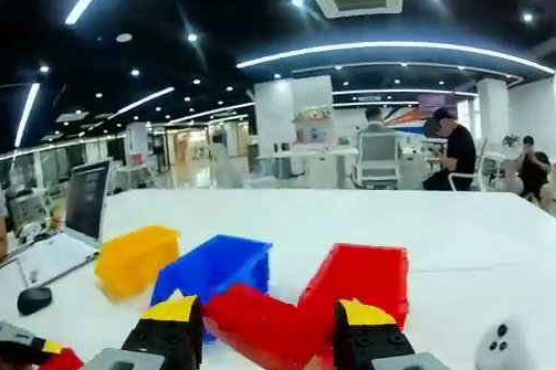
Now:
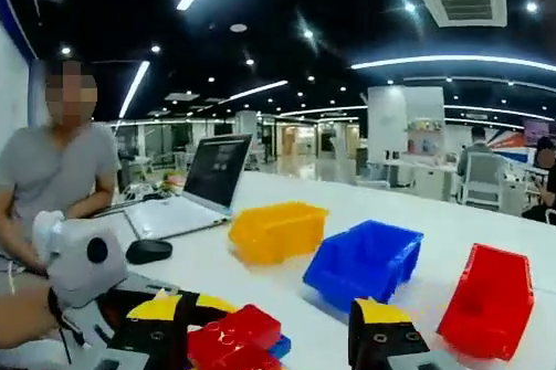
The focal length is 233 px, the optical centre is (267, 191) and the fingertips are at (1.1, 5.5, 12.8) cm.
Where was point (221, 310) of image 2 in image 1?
[56, 354]
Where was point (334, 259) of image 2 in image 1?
[177, 283]
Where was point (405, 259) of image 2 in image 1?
[249, 273]
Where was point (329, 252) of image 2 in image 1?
[171, 277]
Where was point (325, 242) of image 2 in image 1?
[166, 268]
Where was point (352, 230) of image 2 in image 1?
[197, 249]
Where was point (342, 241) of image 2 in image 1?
[185, 264]
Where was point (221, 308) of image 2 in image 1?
[57, 352]
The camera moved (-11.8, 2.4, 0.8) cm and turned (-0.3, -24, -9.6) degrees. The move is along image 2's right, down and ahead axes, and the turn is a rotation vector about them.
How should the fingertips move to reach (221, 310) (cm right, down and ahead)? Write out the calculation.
In image 1: (56, 354)
Lens distortion: too large to triangulate
Depth ≈ 17.5 cm
Right of the camera ≈ -3.8 cm
Down from the camera ≈ 10.0 cm
Offset = (right, down, depth) - fingertips = (-3.8, 10.0, 17.5) - (1.1, 5.5, 12.8) = (-4.9, 4.5, 4.7) cm
Would closing now pinch that exact spot? no
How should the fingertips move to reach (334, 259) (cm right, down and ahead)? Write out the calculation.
In image 1: (177, 283)
Lens distortion: too large to triangulate
Depth ≈ 33.2 cm
Right of the camera ≈ 10.1 cm
Down from the camera ≈ 10.2 cm
Offset = (right, down, depth) - fingertips = (10.1, 10.2, 33.2) - (1.1, 5.5, 12.8) = (9.0, 4.7, 20.4) cm
Would closing now pinch that exact spot? no
